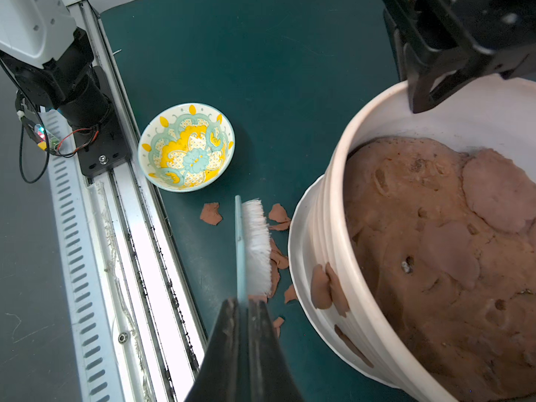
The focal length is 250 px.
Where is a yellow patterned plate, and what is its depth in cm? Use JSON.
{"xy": [187, 145], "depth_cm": 37.9}
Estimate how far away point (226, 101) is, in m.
0.421
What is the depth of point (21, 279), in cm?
32.2
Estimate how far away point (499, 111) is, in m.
0.196
